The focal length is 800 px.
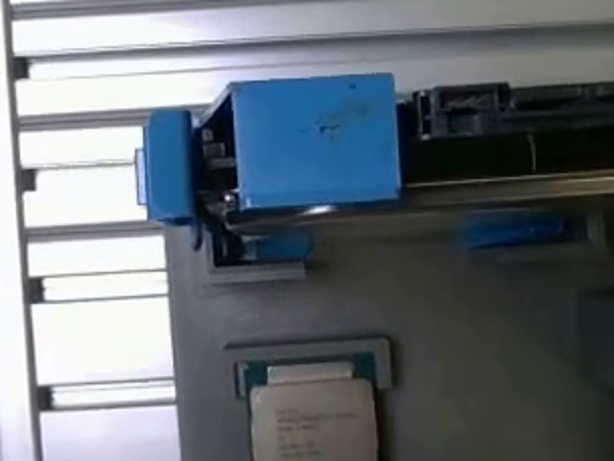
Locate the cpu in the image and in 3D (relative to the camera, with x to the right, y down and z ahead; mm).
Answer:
(317, 433), at (3, 67, 257)

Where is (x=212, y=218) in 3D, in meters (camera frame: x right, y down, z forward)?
(-0.018, -0.002, 0.153)

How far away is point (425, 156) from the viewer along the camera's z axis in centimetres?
12.9

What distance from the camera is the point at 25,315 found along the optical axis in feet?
0.897

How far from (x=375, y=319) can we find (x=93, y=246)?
0.335ft

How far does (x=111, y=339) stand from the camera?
276 mm

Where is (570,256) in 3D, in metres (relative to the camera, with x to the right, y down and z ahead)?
(0.091, 0.009, 0.277)

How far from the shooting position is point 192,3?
28.2cm

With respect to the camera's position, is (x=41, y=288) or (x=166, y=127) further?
(x=41, y=288)

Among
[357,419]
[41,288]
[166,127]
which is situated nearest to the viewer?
[166,127]

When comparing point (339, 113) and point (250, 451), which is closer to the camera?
point (339, 113)

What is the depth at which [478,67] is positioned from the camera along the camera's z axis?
28.6 centimetres

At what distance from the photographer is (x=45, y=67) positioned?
0.280 metres

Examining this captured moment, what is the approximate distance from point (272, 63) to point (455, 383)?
12.9cm

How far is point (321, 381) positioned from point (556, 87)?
149mm

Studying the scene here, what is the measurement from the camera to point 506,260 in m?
0.276

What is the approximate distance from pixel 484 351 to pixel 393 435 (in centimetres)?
4.3

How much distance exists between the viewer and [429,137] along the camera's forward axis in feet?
0.426
